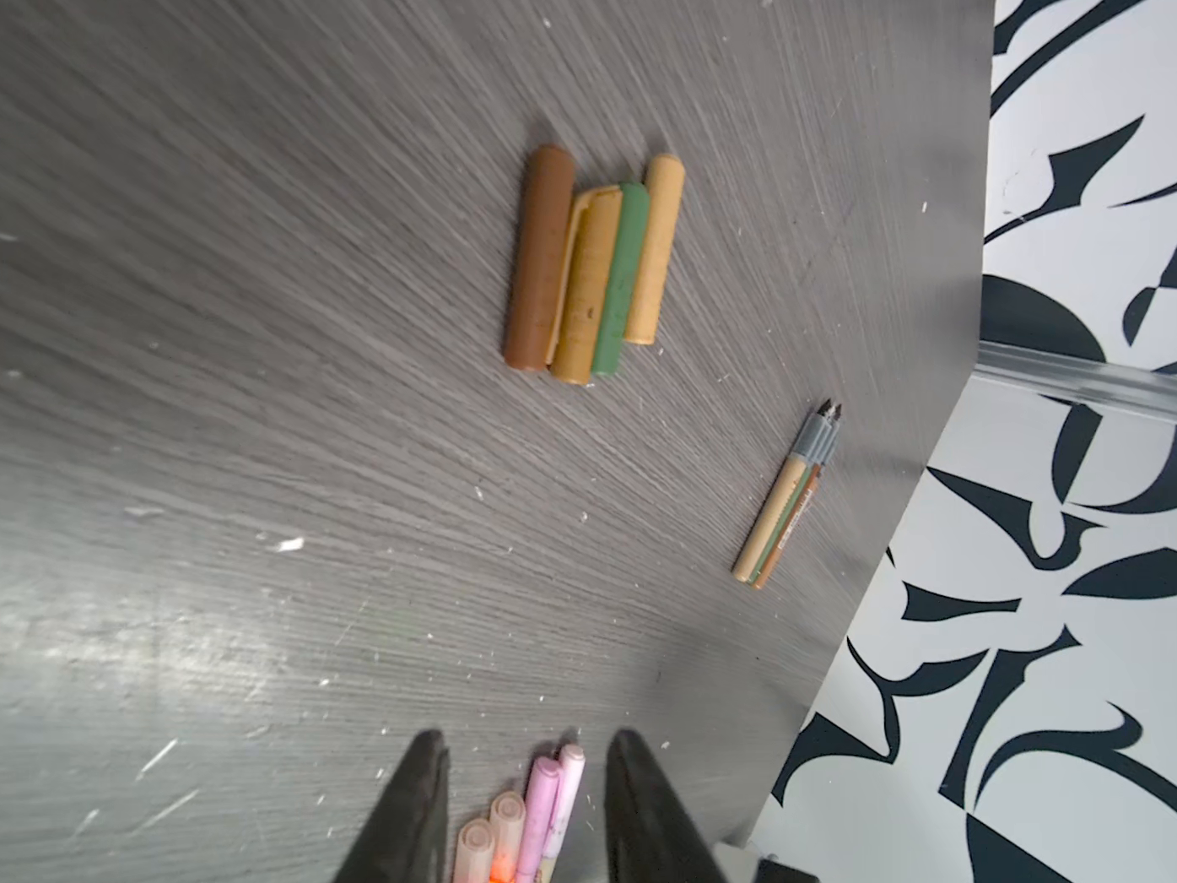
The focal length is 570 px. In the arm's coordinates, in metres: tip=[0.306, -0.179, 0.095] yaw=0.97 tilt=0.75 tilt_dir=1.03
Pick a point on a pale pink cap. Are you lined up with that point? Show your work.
Pale pink cap: at (477, 843)
Spot straight below the gripper: (299, 546)
Gap right in the picture ~ 0.049 m
Gap up in the picture ~ -0.159 m
Picture right, in the arm's axes = (cos(yaw), sin(yaw)) = (cos(0.97), sin(0.97)) = (0.565, 0.825)
Picture up, in the arm's axes = (-sin(yaw), cos(yaw)) = (-0.825, 0.565)
Move = gap right * picture right + gap up * picture up = 0.049 * (0.565, 0.825) + (-0.159) * (-0.825, 0.565) = (0.159, -0.049) m
Target = tip + move = (0.306, -0.179) + (0.159, -0.049) = (0.465, -0.228) m
Length of the move = sqrt(0.159**2 + (-0.049)**2) = 0.166 m
Lined up (within 0.02 m)? 0.166 >= 0.02, so no
